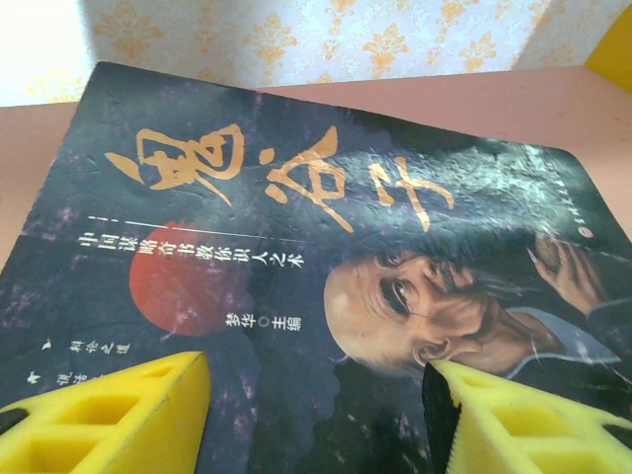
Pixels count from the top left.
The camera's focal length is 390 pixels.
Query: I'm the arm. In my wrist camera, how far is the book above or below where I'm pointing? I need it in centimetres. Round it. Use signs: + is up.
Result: 1
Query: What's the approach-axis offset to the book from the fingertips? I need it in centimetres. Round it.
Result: 5
